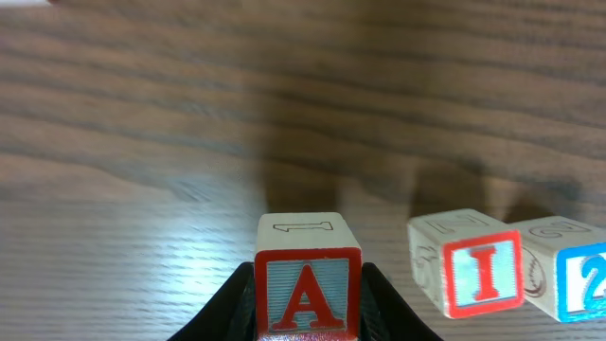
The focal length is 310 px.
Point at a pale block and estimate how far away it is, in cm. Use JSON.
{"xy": [562, 242], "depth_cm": 11.4}
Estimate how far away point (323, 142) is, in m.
0.13
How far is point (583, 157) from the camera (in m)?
0.14
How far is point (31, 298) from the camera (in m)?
0.13
